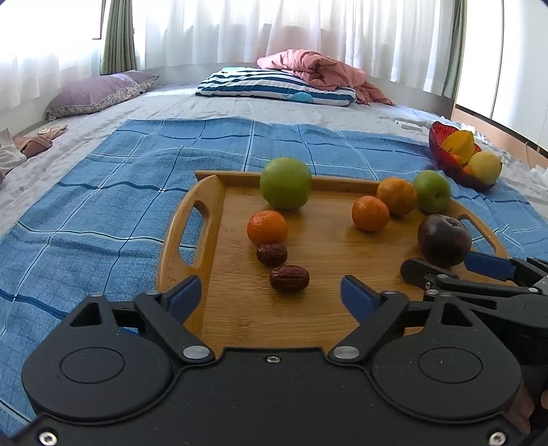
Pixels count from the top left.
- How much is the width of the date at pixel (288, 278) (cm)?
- Approx. 3.1 centimetres.
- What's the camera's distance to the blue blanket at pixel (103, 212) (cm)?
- Approx. 25.8 centimetres.
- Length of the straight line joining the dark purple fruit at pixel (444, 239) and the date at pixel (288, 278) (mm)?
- Approx. 157 millimetres.
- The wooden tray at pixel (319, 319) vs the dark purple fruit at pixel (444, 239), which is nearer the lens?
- The wooden tray.
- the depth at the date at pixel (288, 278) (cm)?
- Approx. 18.5 centimetres.
